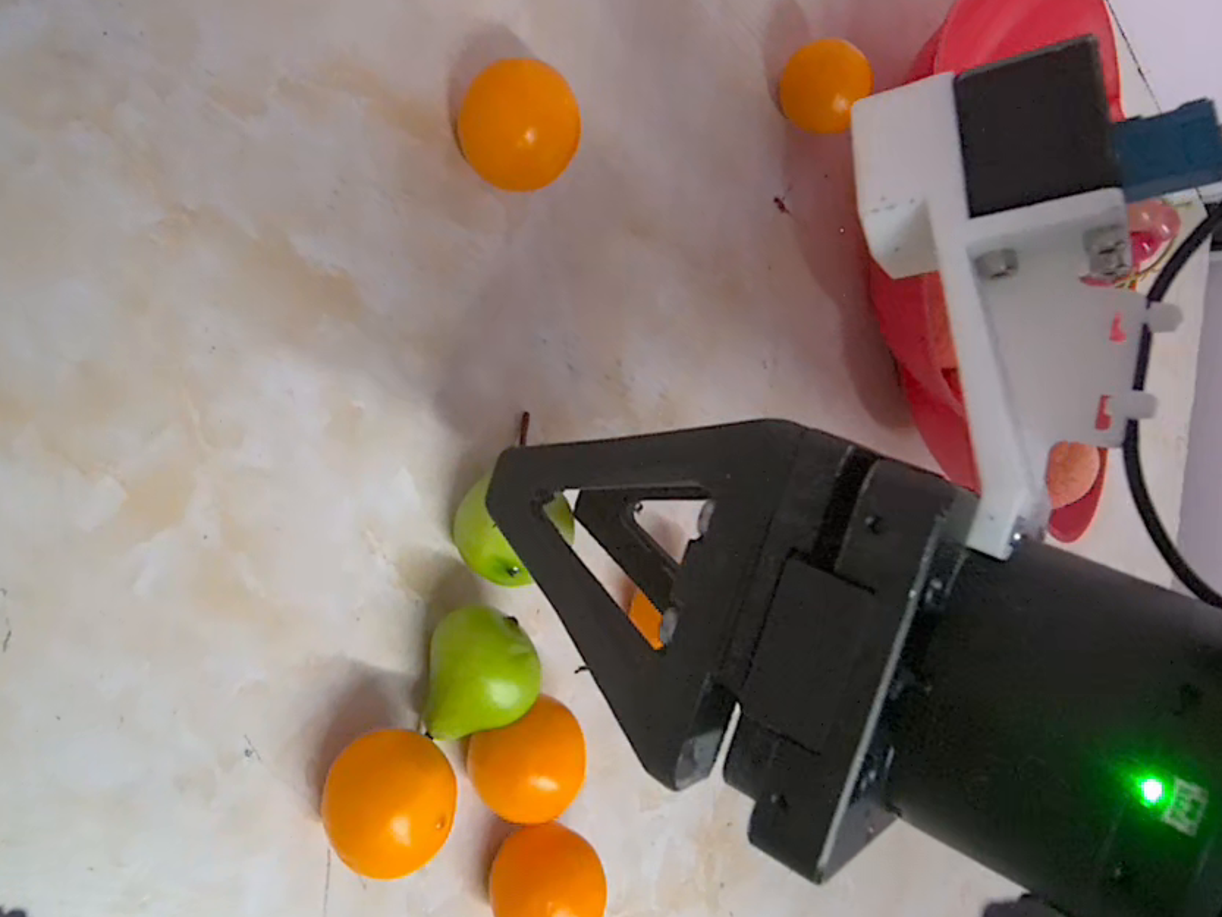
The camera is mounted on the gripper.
Operator: How far should the jaws open to grab the green pear at 486,666?
Robot: roughly 2.8 centimetres
